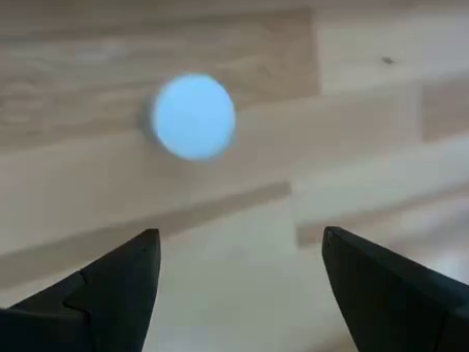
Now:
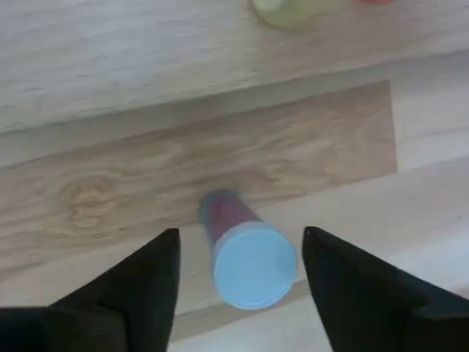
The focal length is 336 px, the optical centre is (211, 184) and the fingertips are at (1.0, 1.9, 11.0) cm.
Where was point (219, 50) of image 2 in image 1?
out of view
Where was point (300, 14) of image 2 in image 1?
out of view
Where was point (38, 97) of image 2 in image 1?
out of view
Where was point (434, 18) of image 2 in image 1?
out of view
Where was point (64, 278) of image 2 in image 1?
out of view
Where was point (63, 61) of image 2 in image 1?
out of view
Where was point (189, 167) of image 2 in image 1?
[129, 68]
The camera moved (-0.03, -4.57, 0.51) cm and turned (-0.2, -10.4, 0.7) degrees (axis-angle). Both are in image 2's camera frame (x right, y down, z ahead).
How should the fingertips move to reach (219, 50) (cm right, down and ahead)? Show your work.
Match in image 1: out of view, so can't triangulate
Depth ≈ 10.2 cm
Right of the camera = (x − centre x) × depth / focal length = (219 − 211) × 10.2 / 336 = 0.2 cm
Down from the camera = (y − centre y) × depth / focal length = (50 − 184) × 10.2 / 336 = -4.1 cm
Offset = (right, down, depth) − fingertips = (0.2, -4.1, 10.2) − (1.0, 1.9, 11.0) = (-0.8, -6.0, -0.8) cm
Between the fingers? no
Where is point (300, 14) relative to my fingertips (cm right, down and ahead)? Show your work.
Match in image 1: out of view, so can't triangulate
Depth ≈ 10.3 cm
Right of the camera = (x − centre x) × depth / focal length = (300 − 211) × 10.3 / 336 = 2.7 cm
Down from the camera = (y − centre y) × depth / focal length = (14 − 184) × 10.3 / 336 = -5.2 cm
Offset = (right, down, depth) − fingertips = (2.7, -5.2, 10.3) − (1.0, 1.9, 11.0) = (1.7, -7.1, -0.7) cm
Between the fingers? no
